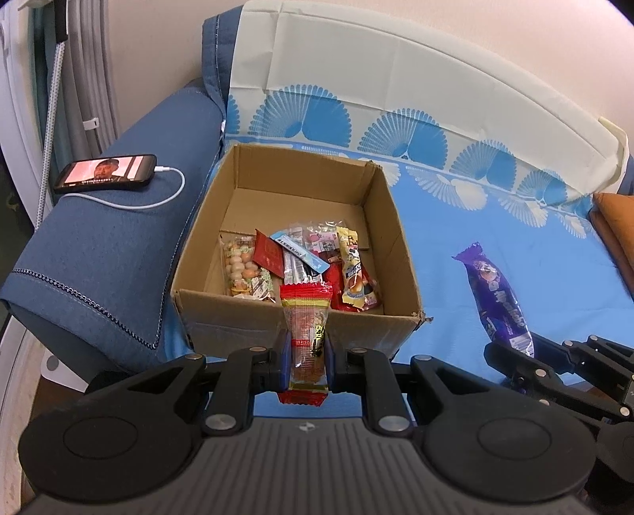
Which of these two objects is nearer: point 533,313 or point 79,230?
point 79,230

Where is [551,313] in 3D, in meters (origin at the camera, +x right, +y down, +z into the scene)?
(0.555, 0.113, 0.500)

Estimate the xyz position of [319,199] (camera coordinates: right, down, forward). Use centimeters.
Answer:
(2.1, -13.2, 58.9)

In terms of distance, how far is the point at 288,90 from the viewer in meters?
0.65

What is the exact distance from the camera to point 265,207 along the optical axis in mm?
545

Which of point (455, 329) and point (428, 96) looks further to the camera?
point (428, 96)

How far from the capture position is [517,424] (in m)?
0.05

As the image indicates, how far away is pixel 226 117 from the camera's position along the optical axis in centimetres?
65.5

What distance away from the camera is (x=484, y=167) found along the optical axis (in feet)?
2.55

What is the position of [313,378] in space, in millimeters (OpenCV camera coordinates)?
(2, 58, 143)

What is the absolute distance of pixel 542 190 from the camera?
0.80 meters

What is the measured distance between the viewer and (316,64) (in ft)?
1.99

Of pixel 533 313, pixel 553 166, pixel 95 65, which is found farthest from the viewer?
pixel 553 166

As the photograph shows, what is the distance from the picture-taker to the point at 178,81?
767 mm

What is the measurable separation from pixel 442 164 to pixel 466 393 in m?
0.86

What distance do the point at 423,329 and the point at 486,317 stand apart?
289mm

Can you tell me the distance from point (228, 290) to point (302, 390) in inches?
10.82

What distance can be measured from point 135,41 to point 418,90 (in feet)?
2.98

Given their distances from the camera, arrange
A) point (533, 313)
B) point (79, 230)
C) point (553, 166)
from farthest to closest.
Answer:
point (553, 166), point (533, 313), point (79, 230)

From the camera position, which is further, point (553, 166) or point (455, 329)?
point (553, 166)

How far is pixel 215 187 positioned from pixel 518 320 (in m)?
0.42

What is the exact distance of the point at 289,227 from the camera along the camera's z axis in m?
0.52

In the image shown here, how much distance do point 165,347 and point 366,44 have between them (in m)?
0.77
